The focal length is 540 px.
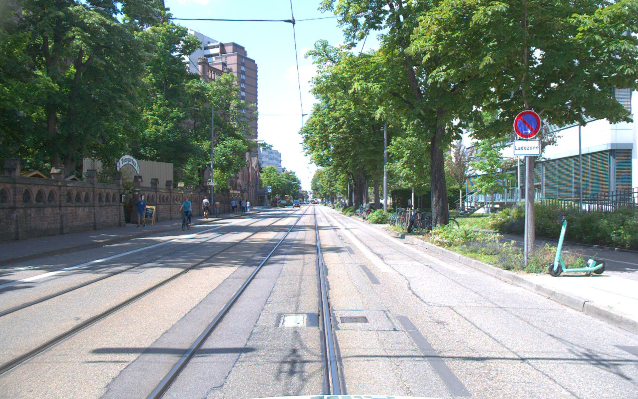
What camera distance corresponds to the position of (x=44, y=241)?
20031 mm

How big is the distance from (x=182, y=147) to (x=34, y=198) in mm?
29143

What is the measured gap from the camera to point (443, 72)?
52.3 feet

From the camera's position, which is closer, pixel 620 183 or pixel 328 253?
pixel 328 253

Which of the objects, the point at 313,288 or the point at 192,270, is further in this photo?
the point at 192,270

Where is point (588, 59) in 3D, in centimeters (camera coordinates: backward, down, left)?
(-1259, -305, -619)

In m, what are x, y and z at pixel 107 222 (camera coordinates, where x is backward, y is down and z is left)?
(-28.30, 1.32, 11.45)

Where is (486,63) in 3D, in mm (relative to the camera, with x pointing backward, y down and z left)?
(-11660, -2755, -3519)

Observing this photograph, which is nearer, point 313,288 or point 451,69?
point 313,288

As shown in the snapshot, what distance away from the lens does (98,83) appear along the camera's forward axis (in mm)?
30519

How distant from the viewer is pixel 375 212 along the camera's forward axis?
39.3m

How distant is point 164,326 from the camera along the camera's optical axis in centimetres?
673

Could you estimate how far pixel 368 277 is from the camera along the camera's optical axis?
11.2 metres

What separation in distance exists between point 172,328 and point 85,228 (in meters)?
21.2

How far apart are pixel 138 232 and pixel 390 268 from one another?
59.6 feet

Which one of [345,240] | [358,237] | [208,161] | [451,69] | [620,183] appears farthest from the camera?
[208,161]

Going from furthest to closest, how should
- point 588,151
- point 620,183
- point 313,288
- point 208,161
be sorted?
point 208,161 > point 588,151 > point 620,183 > point 313,288

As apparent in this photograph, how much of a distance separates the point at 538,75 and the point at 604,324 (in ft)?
20.6

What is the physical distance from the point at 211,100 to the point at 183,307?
59.5m

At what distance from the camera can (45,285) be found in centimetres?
1015

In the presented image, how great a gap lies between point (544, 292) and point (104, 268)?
31.9ft

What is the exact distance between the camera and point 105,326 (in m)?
6.67

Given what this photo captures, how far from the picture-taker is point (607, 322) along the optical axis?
747cm
